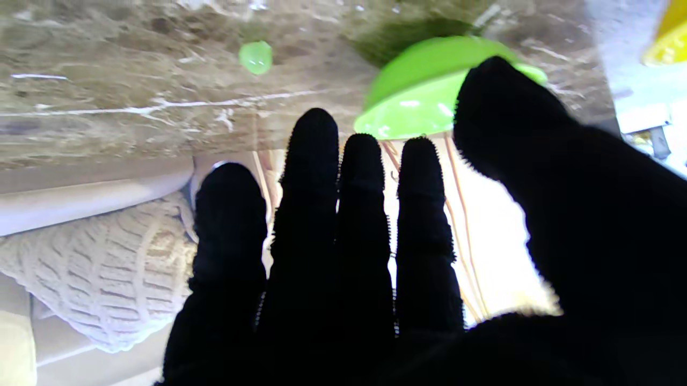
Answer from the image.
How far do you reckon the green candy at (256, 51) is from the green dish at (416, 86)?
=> approx. 10.6 centimetres
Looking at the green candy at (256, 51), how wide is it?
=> approx. 2.1 centimetres
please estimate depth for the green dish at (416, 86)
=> approx. 19.1 centimetres
